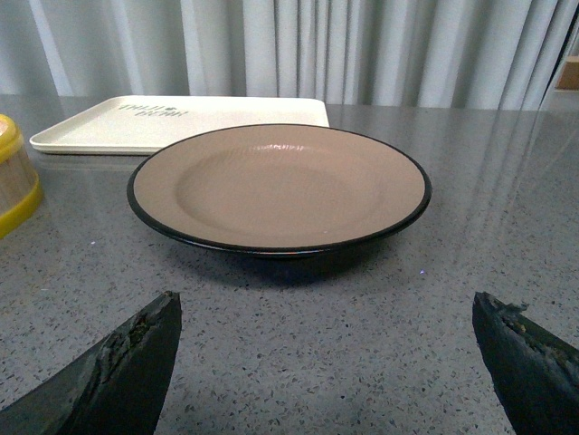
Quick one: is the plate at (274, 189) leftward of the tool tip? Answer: yes
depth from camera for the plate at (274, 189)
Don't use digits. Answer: thirty-two centimetres
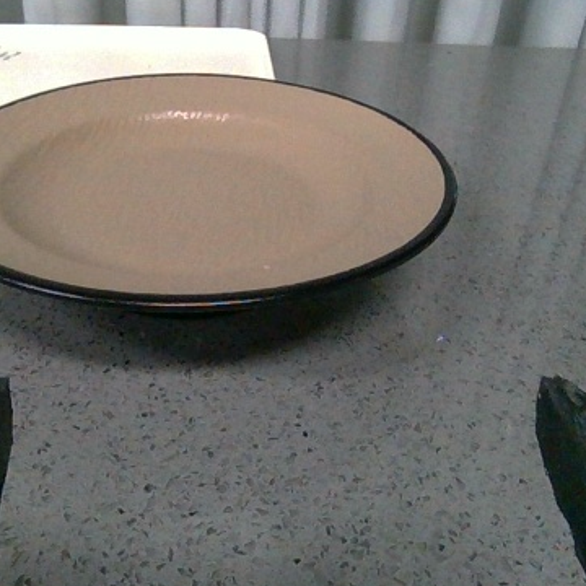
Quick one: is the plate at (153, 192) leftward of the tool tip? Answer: yes
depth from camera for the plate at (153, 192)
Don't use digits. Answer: thirty-two centimetres
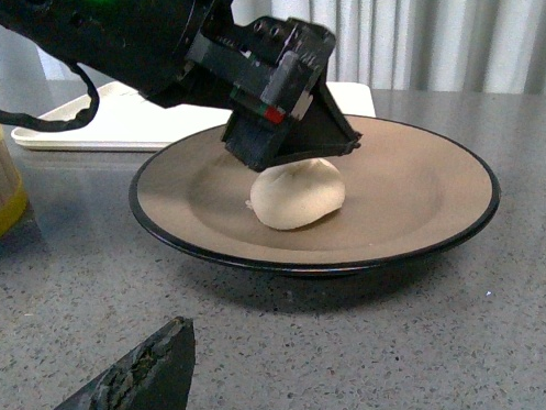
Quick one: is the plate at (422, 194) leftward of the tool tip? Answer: no
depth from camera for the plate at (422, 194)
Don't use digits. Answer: thirty centimetres
